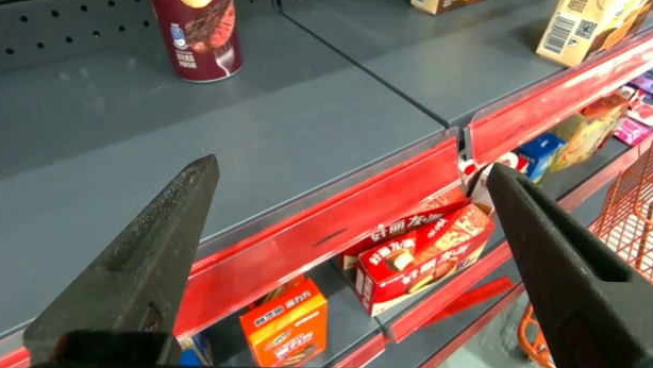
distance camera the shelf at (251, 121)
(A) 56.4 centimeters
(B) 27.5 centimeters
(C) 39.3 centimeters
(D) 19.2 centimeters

(B) 27.5 centimeters

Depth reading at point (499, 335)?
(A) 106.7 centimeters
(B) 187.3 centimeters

(A) 106.7 centimeters

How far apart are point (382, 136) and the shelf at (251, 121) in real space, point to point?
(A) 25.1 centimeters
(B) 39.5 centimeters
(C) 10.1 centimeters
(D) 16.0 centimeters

(C) 10.1 centimeters

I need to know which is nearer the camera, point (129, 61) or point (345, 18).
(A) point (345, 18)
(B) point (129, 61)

(B) point (129, 61)

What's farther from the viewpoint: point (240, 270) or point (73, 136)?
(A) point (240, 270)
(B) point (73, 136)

(B) point (73, 136)

